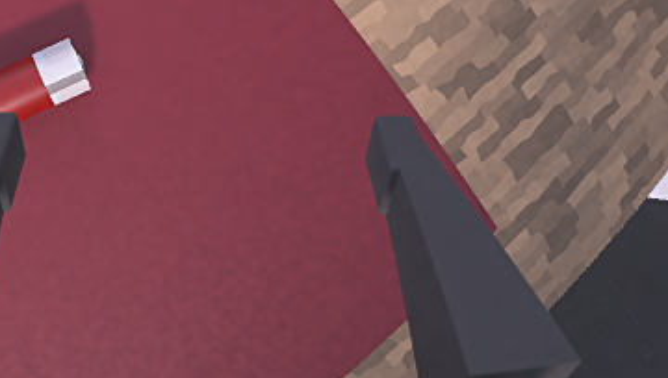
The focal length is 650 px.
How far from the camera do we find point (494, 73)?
0.37m

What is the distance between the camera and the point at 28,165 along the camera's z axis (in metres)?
0.29

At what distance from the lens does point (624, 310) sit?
26.18 inches

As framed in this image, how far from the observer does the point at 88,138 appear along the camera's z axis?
296 millimetres

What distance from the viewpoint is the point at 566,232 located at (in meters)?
0.41

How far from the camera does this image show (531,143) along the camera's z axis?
38.8 centimetres

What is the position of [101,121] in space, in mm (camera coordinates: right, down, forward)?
(-111, -32, 298)

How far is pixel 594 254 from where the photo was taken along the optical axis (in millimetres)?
416

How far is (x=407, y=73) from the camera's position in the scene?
35.4 cm
